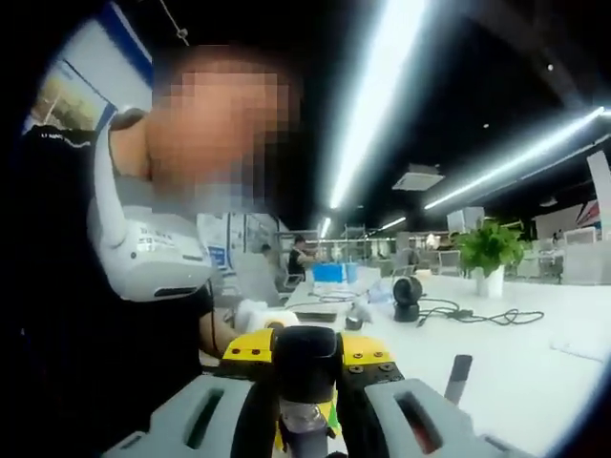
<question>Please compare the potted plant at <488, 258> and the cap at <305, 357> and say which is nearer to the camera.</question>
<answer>The cap.</answer>
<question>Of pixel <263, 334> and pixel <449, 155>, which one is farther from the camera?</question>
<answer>Pixel <449, 155>.</answer>
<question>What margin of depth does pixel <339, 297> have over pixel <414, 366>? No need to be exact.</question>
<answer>719mm.</answer>
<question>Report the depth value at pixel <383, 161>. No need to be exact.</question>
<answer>3236mm.</answer>
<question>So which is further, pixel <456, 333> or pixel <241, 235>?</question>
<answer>Pixel <241, 235>.</answer>
